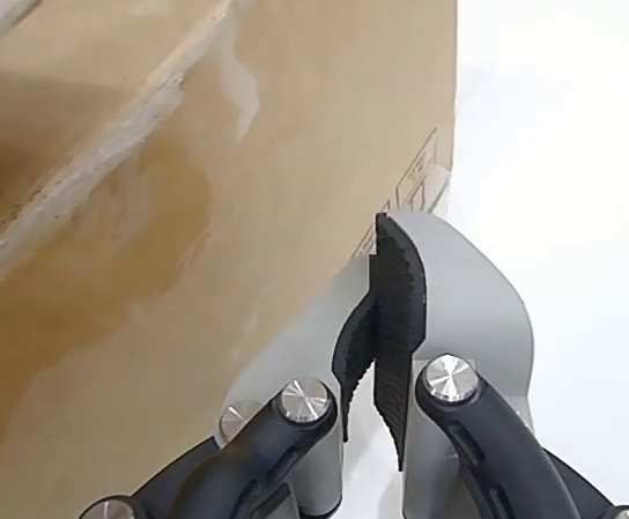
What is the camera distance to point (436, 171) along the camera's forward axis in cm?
23.8

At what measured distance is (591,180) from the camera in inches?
9.59

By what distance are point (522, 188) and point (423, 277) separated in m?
0.17

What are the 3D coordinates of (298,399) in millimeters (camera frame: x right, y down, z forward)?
(-4, 22, 87)

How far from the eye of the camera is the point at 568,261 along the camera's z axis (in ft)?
0.74

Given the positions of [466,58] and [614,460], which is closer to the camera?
[614,460]

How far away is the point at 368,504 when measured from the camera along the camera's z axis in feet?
0.65

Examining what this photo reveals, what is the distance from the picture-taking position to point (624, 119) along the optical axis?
0.26m

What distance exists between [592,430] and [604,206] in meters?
0.10

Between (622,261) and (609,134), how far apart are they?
2.85 inches

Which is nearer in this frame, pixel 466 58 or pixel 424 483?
pixel 424 483

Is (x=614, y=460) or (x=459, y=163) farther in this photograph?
(x=459, y=163)

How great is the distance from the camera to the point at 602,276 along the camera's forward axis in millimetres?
219

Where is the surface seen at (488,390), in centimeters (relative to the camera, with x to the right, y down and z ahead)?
(2.5, 2.1, 8.2)

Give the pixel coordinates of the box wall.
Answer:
(90, 170)

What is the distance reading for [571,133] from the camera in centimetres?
26.0

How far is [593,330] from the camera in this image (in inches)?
8.21

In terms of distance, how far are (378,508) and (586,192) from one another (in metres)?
0.16
